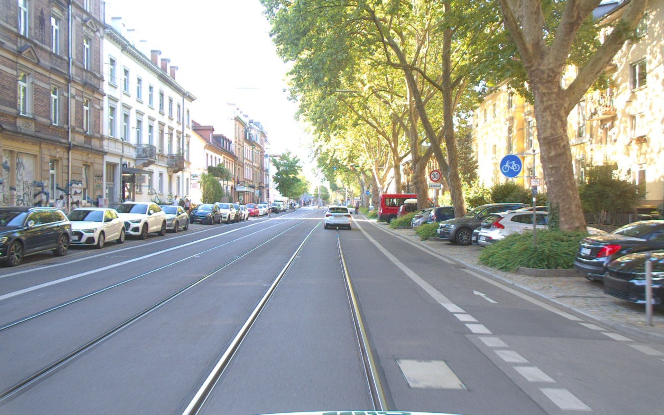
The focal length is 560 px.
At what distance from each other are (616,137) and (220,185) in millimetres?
45179

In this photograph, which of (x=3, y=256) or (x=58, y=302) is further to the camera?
(x=3, y=256)

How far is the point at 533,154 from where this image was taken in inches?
1842

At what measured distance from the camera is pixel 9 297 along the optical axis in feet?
31.7

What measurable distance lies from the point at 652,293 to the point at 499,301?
248cm

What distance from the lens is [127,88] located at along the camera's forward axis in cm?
4164

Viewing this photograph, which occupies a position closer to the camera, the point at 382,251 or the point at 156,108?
the point at 382,251

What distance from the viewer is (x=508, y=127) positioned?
51719mm

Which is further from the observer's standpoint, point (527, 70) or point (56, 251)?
point (56, 251)

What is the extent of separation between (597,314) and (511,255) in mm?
5946

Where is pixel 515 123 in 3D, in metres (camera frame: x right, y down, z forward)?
(15.74, -6.76, 49.27)

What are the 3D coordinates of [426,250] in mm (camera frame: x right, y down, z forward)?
(3367, 1673, 21164)

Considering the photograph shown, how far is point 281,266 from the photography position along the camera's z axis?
45.5ft

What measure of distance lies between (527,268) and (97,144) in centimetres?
2982

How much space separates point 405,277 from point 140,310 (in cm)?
585

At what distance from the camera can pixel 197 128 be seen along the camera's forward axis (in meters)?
71.5

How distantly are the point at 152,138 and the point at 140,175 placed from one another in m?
5.73

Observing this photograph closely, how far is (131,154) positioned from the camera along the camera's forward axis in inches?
1660

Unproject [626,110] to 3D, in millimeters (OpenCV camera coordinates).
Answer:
(16829, -5194, 32497)

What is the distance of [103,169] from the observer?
36471mm

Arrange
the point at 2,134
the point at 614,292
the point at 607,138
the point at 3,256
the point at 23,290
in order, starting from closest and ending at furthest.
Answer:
the point at 614,292, the point at 23,290, the point at 3,256, the point at 2,134, the point at 607,138

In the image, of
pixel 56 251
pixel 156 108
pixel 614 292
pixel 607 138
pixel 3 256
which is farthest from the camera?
pixel 156 108

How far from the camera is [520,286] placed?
1231 cm
